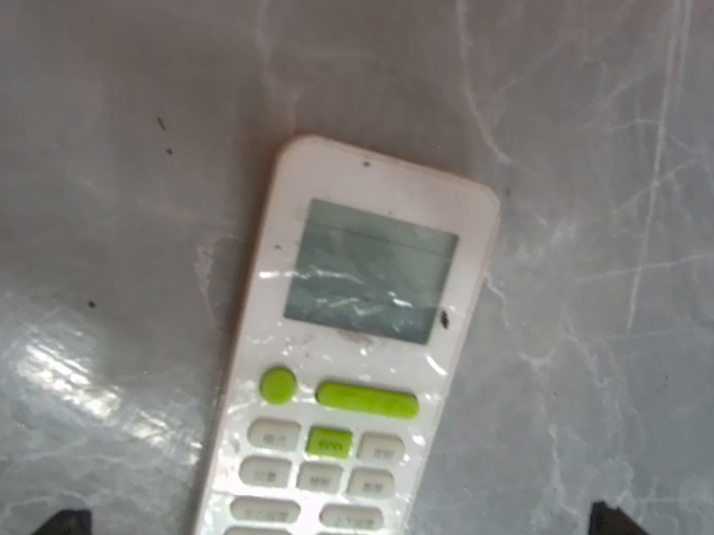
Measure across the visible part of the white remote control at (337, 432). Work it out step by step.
Actual size ≈ 5.6 cm
Edges: (220, 402), (427, 456)
Apparent size = √((427 - 220)² + (456 - 402)²) = 214 px
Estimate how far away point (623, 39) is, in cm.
13.7
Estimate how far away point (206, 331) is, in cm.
13.3
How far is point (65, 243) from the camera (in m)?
0.12
